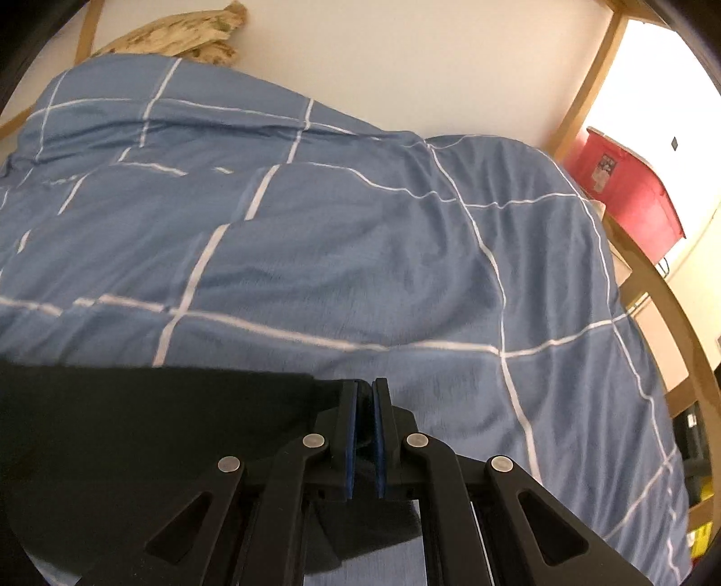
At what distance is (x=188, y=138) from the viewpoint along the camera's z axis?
1.176 feet

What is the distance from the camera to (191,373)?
0.15 m

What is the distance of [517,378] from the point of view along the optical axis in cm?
26.2

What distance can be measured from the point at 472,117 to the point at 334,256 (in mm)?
744

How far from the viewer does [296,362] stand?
209mm

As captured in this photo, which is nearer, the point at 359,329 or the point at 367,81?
the point at 359,329

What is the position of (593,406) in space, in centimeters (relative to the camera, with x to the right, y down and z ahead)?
(29.1, 12.3, 24.8)

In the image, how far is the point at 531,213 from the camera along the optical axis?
0.44 meters

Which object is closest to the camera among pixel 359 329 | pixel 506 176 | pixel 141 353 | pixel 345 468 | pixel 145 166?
pixel 345 468

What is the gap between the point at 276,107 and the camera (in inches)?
17.59

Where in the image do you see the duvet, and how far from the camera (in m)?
(316, 248), 0.266 m

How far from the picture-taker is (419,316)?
10.52 inches

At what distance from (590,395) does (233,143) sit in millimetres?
666

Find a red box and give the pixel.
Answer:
(631, 189)

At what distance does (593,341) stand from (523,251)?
0.18 metres

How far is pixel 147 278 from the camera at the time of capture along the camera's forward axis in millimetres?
181

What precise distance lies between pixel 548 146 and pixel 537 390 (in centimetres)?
90.2

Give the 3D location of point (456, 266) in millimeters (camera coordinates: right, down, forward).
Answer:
(114, -53, 329)

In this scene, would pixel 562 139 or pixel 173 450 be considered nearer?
pixel 173 450
